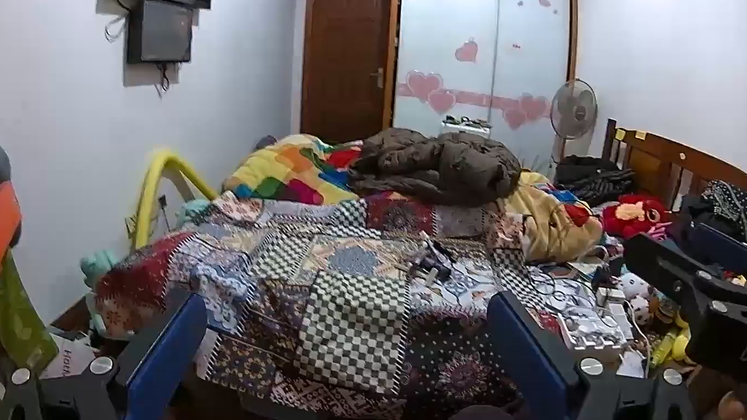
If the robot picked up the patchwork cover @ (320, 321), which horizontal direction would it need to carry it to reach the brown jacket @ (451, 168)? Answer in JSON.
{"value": "right"}

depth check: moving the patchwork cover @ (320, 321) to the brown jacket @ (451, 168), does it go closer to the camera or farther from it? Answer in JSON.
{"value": "farther"}

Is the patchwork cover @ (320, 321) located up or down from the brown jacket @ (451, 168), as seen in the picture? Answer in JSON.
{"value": "down"}

